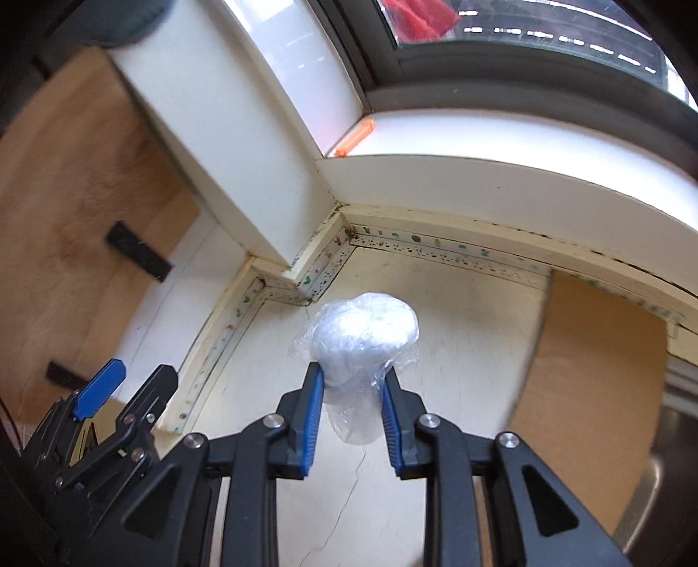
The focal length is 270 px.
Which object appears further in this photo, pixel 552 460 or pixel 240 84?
pixel 240 84

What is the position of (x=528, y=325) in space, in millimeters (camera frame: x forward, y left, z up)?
(205, -163, -24)

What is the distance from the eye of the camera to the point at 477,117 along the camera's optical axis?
0.21 m

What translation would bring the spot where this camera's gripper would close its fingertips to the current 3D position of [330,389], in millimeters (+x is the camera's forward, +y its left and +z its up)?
(-18, 10, -2)

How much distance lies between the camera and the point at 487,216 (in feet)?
0.73

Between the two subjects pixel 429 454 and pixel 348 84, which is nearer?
pixel 429 454

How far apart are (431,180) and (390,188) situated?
0.05 meters

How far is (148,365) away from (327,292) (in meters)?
0.25

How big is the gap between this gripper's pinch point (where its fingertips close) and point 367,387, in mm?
20

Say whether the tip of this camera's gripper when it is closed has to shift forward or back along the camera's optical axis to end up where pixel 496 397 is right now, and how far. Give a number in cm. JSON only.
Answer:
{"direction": "forward", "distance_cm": 5.9}

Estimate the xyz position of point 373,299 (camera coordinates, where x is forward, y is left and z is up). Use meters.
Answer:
(0.127, -0.011, 0.000)

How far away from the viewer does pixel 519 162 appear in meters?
0.16

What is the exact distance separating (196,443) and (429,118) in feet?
1.07

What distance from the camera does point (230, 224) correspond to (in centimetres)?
27.4

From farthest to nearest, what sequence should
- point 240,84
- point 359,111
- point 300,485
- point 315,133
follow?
point 359,111 → point 315,133 → point 300,485 → point 240,84

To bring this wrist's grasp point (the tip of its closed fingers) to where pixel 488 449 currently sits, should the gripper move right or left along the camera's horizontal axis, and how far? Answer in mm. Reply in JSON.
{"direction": "right", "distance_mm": 41}

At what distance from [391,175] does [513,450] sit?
0.25 m

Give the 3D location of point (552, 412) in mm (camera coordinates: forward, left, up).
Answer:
(154, -162, -90)

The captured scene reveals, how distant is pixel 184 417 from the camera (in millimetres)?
295

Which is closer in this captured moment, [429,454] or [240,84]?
[429,454]

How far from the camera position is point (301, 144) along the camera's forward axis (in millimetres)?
251

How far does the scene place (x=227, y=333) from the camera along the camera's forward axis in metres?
0.33

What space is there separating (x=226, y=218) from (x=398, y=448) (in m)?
0.28

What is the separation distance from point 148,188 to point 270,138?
128 mm

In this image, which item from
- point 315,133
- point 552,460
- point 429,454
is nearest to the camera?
point 429,454

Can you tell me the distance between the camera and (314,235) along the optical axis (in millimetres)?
314

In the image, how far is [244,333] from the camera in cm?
33.6
